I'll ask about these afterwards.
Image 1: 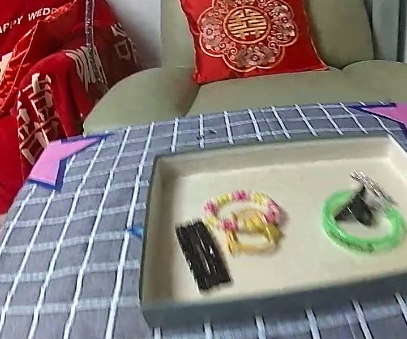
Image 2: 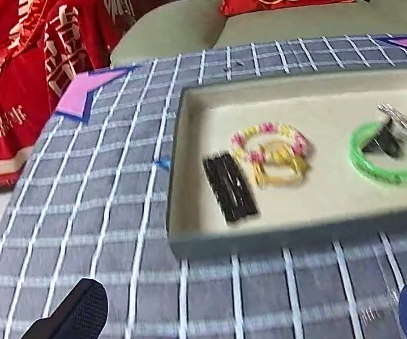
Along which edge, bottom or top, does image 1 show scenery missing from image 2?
top

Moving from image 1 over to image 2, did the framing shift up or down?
down

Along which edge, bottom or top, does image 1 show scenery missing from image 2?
top

